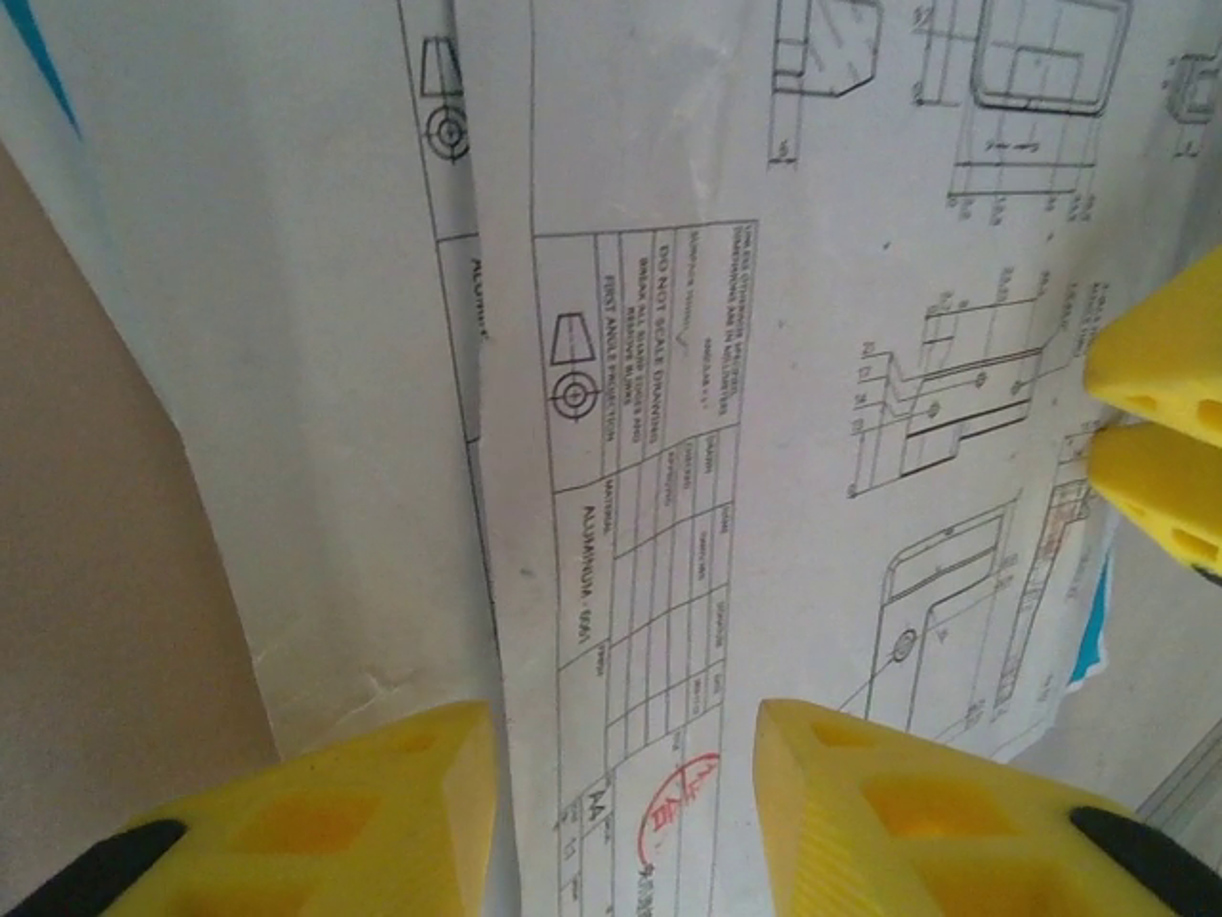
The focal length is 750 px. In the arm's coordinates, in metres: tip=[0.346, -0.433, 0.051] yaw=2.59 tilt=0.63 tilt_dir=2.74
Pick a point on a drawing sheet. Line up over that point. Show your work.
Drawing sheet: at (812, 247)
Spot straight below the gripper: (532, 648)
Offset right in the picture ≈ 0.052 m
Offset up in the picture ≈ 0.054 m
Picture right, in the arm's axes = (cos(yaw), sin(yaw)) = (cos(2.59), sin(2.59)) = (-0.852, 0.524)
Picture up, in the arm's axes = (-sin(yaw), cos(yaw)) = (-0.524, -0.852)
Move = offset right × picture right + offset up × picture up = 0.052 × (-0.852, 0.524) + 0.054 × (-0.524, -0.852) = (-0.073, -0.019) m
New position = tip + move = (0.346, -0.433) + (-0.073, -0.019) = (0.273, -0.452) m
Distance to move = √((-0.073)² + (-0.019)²) = 0.075 m
Already lined up (within 0.02 m)? 0.075 ≥ 0.02, so no
